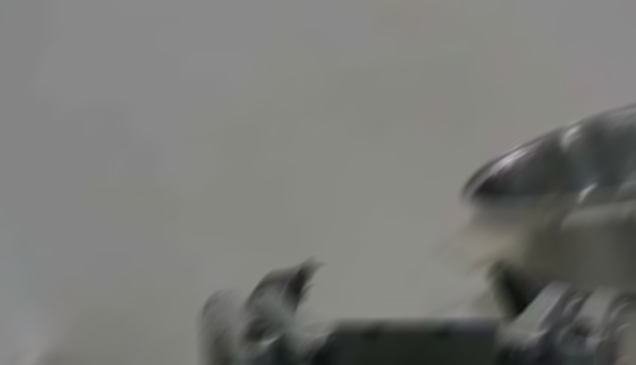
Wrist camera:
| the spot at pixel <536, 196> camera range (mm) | 475 |
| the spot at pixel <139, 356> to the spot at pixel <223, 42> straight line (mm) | 411 |
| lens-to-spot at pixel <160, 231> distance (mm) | 636 |
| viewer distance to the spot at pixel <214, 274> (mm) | 659 |
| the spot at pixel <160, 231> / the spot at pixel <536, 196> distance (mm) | 444 |
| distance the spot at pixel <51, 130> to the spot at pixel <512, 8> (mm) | 581 |
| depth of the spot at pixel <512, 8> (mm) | 601 |
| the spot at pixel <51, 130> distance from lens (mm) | 607 |
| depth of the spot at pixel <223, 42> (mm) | 583 |
